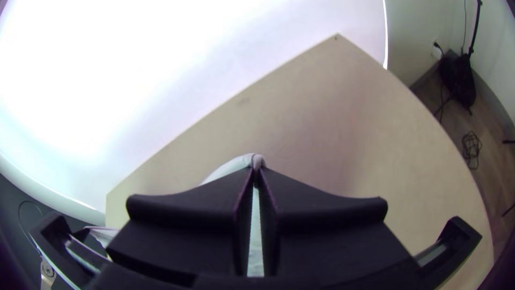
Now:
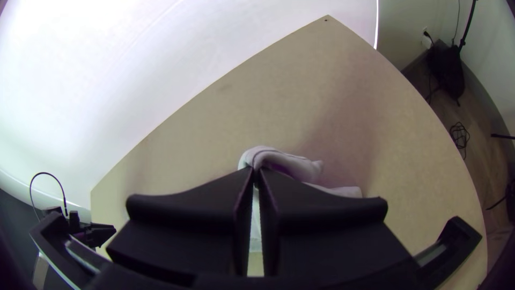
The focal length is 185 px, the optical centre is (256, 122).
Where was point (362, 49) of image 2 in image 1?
[369, 64]
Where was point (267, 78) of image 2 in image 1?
[281, 93]
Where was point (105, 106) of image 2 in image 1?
[128, 113]
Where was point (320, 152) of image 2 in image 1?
[328, 159]
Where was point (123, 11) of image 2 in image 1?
[149, 26]
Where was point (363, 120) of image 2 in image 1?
[368, 130]
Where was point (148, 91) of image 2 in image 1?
[170, 102]
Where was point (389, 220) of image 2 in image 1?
[389, 221]
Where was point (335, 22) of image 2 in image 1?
[344, 40]
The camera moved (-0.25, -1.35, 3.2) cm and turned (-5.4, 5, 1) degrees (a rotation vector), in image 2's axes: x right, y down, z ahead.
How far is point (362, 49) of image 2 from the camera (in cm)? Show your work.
Same point in image 1: (369, 64)
Lens distortion: too large to triangulate
Depth by eye ≈ 30.0 cm
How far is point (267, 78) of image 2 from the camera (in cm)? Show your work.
Same point in image 1: (281, 93)
Lens distortion: small
Without the rotation = (281, 93) rotated by (5.4, -5, -1) degrees = (264, 75)
Parallax in x = 264 − 267 = -3 px, too small to triangulate
Depth by eye ≈ 36.9 cm
